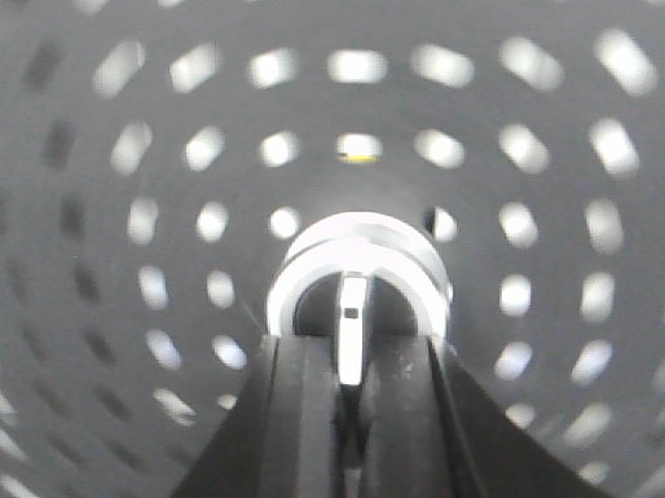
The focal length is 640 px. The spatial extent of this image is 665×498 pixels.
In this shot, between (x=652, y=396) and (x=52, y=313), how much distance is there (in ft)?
0.43

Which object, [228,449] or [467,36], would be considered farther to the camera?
[467,36]

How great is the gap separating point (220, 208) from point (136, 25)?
40 mm

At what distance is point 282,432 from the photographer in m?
0.09

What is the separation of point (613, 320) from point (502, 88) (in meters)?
0.05

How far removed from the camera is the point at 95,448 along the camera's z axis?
0.17 metres

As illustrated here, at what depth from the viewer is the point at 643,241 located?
0.411 feet

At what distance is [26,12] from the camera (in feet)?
0.39

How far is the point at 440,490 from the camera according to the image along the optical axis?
0.254 ft

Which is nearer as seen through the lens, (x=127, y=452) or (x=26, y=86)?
(x=26, y=86)

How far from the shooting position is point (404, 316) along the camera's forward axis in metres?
0.12

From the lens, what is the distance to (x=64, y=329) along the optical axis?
15.1 cm

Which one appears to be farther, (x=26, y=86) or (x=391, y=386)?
(x=26, y=86)

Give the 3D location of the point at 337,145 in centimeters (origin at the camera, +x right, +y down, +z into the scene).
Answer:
(0.1, -2.1, 12.9)

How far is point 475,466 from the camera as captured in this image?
74mm

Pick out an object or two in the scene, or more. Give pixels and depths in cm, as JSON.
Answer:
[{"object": "grey perforated board", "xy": [79, 264], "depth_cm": 14.3}, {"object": "knob", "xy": [353, 303], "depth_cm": 11.2}]

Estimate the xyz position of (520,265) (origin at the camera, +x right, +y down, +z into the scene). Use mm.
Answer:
(39, 4, 133)

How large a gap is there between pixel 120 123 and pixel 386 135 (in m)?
0.05
